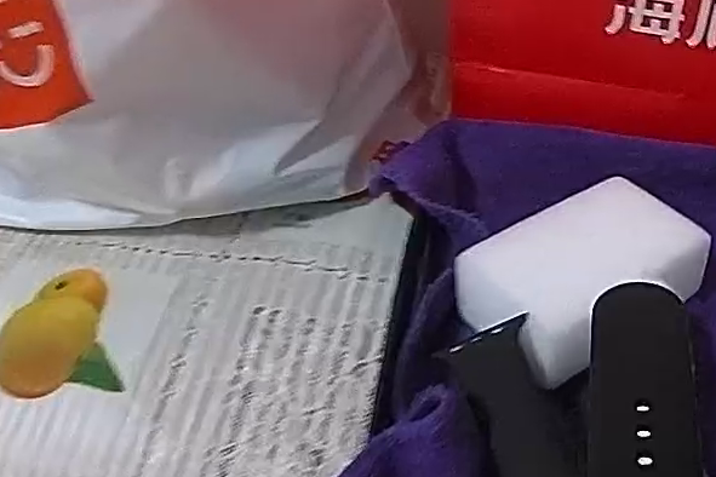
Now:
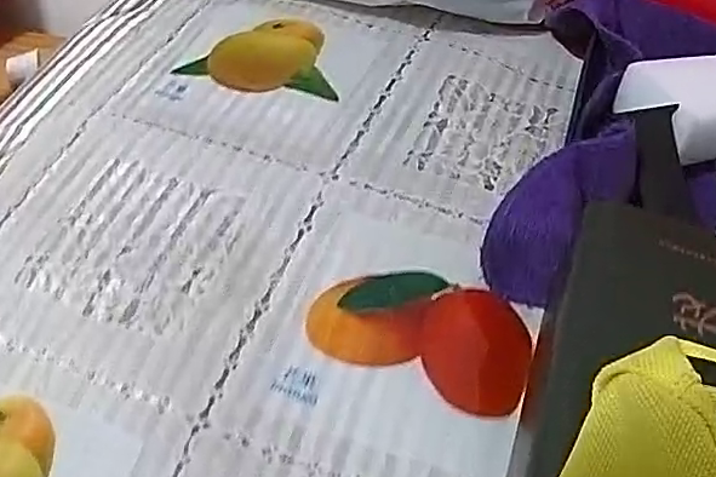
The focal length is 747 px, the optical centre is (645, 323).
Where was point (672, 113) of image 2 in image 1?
[521, 327]
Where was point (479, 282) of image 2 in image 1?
out of view
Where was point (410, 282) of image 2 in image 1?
out of view
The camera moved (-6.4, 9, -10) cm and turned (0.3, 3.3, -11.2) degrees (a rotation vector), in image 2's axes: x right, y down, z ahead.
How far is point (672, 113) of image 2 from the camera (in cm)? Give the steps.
Match in image 1: (521, 327)
Lens distortion: small
Corrected for the turn = (521, 327) rotated by (-0.3, -3.3, 11.2) degrees = (478, 302)
Parallax in x = 478 - 672 = -194 px
Pixels from centre = 478 - 645 = -167 px
Depth = (focal length * move right - pixels from centre * move ahead) / parallax = (747 * (-6.4) - (-167) * (-10)) / (-194) = (-4780.8 - 1670) / (-194) = -6450.8 / (-194) = 33.3 cm
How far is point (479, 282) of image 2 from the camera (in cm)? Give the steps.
Match in image 1: out of view, so can't triangulate
Depth ≈ 28.1 cm
